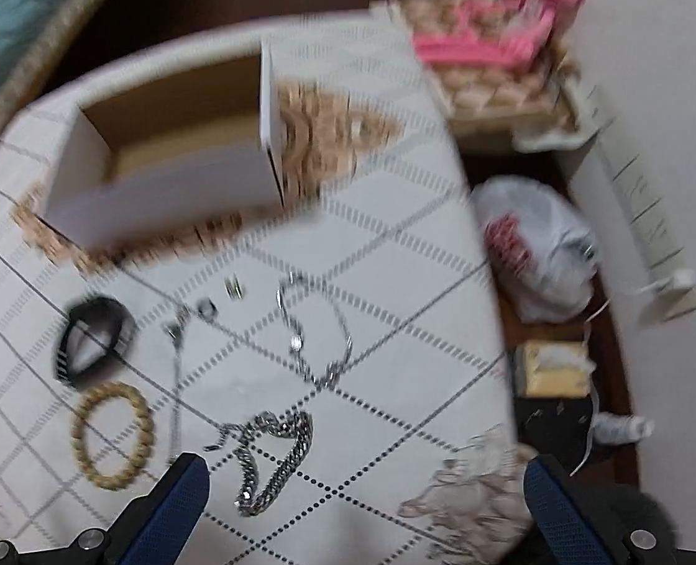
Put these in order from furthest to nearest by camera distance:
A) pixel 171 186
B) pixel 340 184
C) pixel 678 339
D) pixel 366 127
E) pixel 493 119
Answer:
pixel 493 119 → pixel 678 339 → pixel 366 127 → pixel 340 184 → pixel 171 186

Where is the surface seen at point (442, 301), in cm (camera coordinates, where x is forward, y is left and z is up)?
(25.3, -6.3, -1.2)

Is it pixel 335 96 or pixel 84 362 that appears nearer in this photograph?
pixel 84 362

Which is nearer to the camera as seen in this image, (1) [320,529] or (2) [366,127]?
(1) [320,529]

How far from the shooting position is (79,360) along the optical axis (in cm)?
24.1

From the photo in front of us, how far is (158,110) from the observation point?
0.29 m

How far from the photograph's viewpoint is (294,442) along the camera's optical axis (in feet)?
0.72

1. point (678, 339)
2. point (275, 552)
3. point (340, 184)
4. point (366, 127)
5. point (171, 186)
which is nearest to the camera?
point (275, 552)

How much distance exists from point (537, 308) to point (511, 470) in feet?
1.65

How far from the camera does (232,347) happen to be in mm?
243

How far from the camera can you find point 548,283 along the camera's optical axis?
22.72 inches

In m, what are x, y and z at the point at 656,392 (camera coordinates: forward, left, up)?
(0.487, -0.539, -0.165)

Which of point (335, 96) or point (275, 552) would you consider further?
point (335, 96)

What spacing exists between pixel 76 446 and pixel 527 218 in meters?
0.68

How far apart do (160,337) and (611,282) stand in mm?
740

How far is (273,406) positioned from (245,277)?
0.298 feet

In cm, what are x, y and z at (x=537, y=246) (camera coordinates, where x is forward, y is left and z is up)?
(55.9, -29.9, 6.7)

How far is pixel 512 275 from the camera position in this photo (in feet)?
2.00

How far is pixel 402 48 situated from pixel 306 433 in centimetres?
38.3

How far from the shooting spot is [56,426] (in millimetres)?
222

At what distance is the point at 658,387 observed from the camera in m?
0.48

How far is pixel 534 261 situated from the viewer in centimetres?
55.6

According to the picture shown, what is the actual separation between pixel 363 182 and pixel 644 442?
67.8 cm
